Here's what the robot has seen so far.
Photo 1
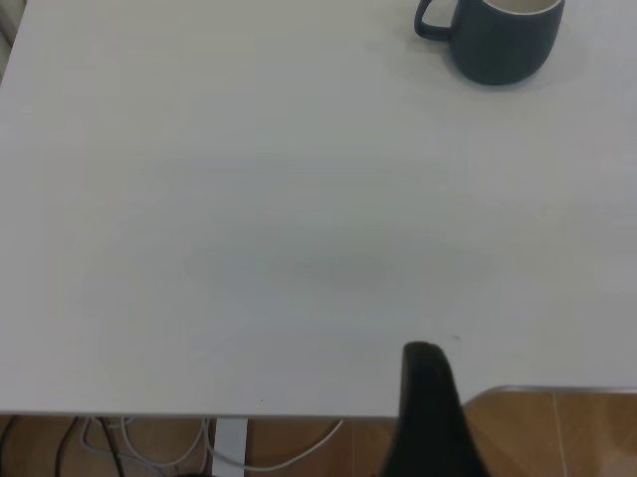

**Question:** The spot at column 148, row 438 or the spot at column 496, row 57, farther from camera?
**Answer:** the spot at column 148, row 438

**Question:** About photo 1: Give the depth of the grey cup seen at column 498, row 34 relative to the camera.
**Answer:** 520 mm

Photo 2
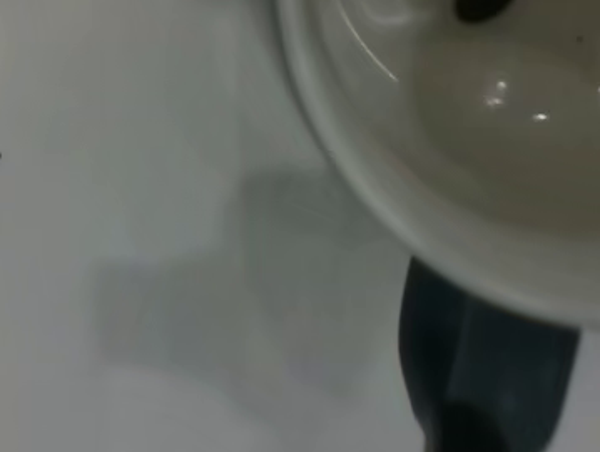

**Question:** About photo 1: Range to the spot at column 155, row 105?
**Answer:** 580 mm

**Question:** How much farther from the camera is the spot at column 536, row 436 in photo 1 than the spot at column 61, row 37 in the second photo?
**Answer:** 1160 mm

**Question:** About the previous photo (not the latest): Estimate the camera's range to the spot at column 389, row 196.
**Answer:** 537 mm

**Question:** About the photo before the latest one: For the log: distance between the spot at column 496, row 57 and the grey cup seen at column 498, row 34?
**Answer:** 28 mm

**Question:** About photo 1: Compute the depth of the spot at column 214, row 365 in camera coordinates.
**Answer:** 476 mm

